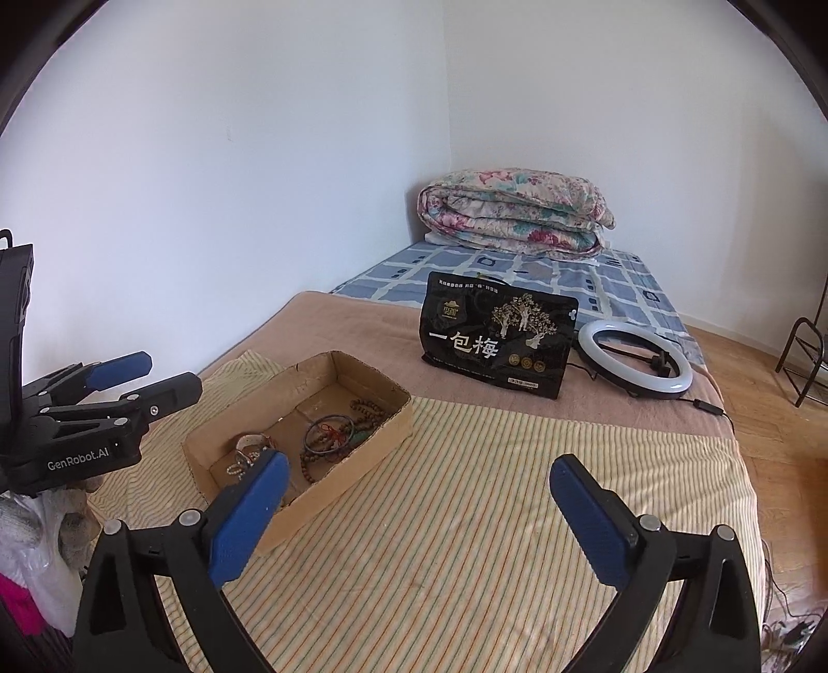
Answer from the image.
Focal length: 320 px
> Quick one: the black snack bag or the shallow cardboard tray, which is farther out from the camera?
The black snack bag lies farther out.
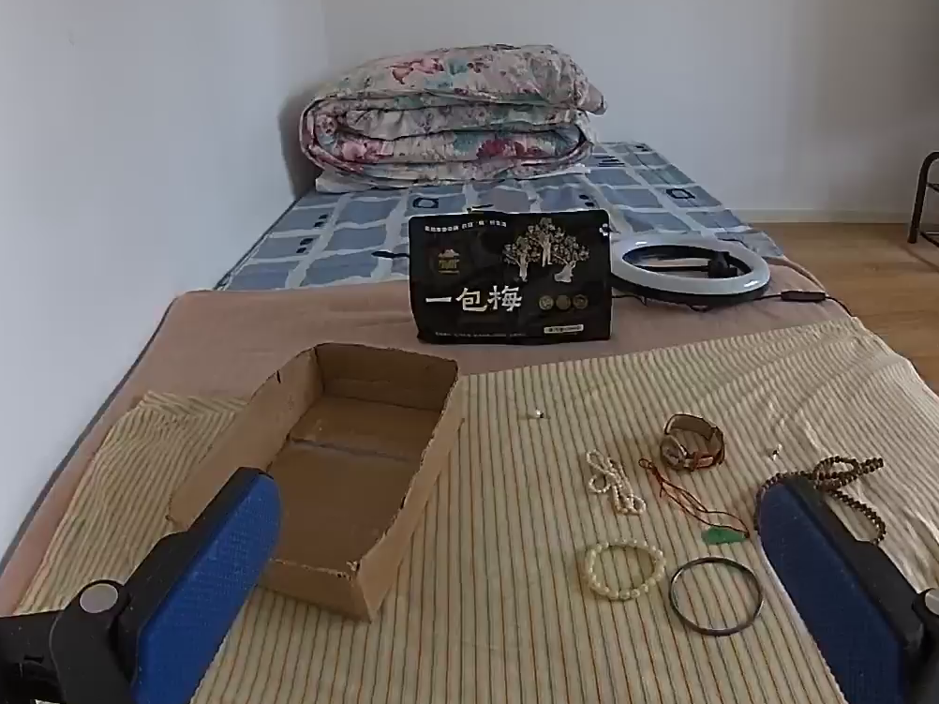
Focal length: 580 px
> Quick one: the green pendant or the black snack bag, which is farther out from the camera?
The black snack bag lies farther out.
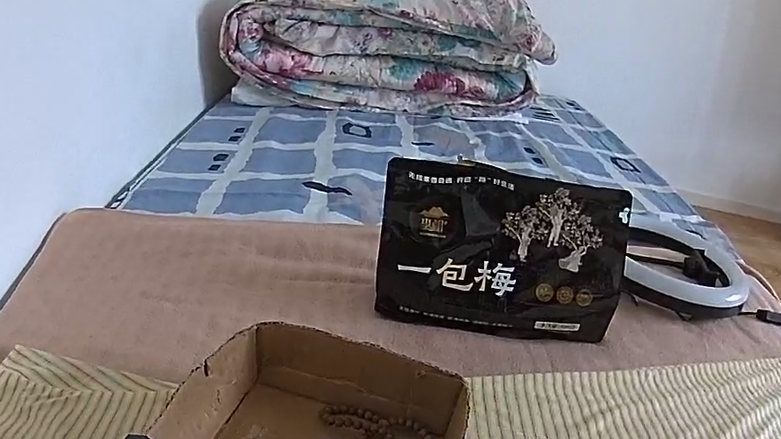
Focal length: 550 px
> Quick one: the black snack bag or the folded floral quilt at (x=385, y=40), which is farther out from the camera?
The folded floral quilt lies farther out.
